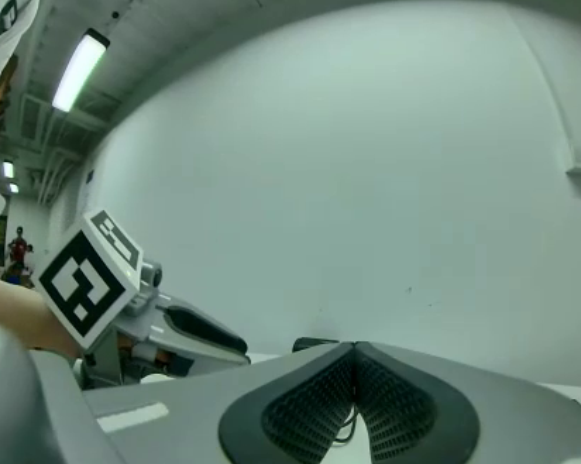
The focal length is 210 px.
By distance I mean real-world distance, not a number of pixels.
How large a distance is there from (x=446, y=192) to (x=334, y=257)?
35.6cm

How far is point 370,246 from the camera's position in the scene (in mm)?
538

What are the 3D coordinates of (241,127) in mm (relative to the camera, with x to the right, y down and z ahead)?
(-214, -424, 858)

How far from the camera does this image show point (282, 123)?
0.751 meters

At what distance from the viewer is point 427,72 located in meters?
0.504

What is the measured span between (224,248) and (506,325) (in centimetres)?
92.0

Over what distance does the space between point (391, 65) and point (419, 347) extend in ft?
2.962

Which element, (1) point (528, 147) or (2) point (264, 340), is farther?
(2) point (264, 340)

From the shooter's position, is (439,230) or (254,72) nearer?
(439,230)

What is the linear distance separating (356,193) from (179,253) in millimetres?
798

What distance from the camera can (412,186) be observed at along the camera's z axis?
49.8 centimetres

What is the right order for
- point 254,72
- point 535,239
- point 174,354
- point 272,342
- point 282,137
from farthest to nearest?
1. point 254,72
2. point 282,137
3. point 272,342
4. point 535,239
5. point 174,354

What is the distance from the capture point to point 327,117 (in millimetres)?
660

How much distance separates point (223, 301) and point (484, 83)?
45.67 inches

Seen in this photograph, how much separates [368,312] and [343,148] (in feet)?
1.600

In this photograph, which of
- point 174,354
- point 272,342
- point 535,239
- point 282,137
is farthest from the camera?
point 282,137

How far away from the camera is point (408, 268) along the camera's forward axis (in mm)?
479

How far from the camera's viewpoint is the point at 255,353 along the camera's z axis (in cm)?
63.3

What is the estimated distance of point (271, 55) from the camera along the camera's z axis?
2.850 ft

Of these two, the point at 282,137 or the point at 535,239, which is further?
the point at 282,137

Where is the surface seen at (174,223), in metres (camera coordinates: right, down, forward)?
(-0.547, -0.041, 1.000)

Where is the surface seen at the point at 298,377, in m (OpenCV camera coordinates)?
(0.000, 0.056, 0.074)

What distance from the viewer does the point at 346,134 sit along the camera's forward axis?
61.7 cm
